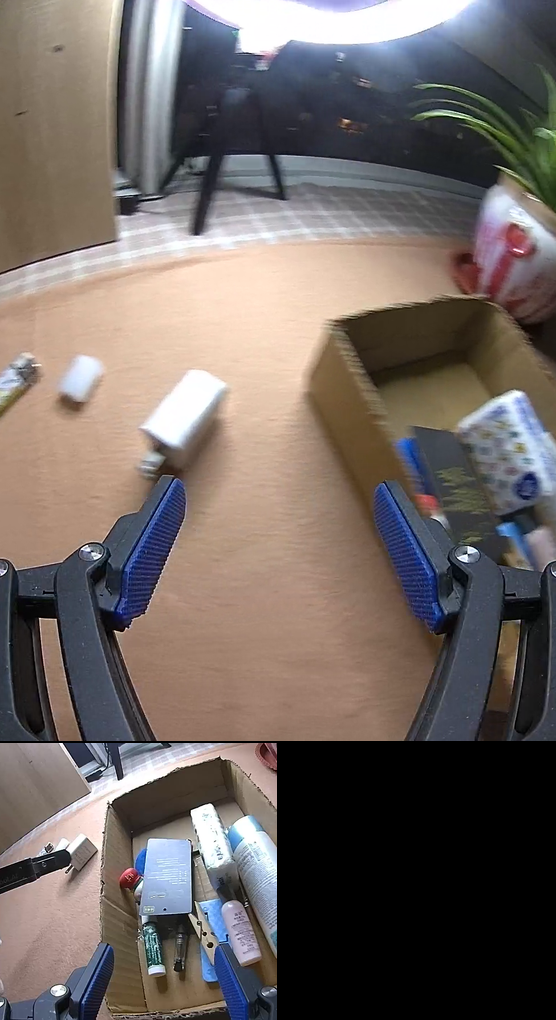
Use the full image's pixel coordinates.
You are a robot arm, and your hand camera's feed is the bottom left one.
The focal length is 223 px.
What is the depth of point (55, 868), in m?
0.199
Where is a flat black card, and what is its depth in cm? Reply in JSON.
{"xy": [167, 877], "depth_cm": 22.6}
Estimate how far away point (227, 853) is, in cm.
17.6
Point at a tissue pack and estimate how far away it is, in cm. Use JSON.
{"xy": [212, 842], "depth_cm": 18.7}
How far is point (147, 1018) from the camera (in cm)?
12.9
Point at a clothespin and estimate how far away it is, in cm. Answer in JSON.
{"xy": [203, 932], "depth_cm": 18.8}
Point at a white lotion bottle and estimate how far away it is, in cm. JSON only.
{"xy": [270, 888], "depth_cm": 16.6}
